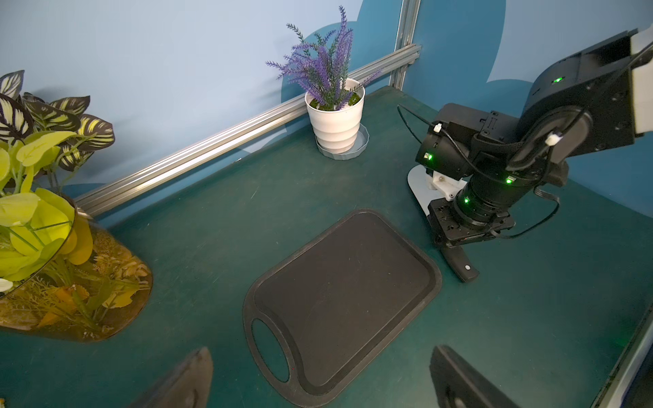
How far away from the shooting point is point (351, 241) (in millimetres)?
415

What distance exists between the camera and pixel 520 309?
343 millimetres

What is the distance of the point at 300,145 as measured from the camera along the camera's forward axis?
563 millimetres

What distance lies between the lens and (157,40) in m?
0.373

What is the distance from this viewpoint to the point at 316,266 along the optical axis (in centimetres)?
39.3

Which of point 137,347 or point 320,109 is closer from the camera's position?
point 137,347

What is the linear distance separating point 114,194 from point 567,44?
2.823 ft

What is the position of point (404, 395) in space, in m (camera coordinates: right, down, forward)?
(0.106, 0.219, 0.295)

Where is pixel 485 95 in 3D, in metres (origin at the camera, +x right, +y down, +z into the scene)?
(0.385, -0.264, 0.540)

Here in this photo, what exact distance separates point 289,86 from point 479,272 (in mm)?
528

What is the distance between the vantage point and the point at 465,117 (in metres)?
0.251

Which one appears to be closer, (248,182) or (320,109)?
(320,109)

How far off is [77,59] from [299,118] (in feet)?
1.269

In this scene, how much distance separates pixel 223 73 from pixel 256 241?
31.7 centimetres

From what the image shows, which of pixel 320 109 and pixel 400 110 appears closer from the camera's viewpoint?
pixel 320 109

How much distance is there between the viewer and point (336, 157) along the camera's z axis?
1.718 feet

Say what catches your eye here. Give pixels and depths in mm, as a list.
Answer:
- black cutting board [339, 293]: 367 mm
- back rail [212, 148]: 479 mm

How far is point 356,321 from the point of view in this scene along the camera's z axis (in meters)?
0.344
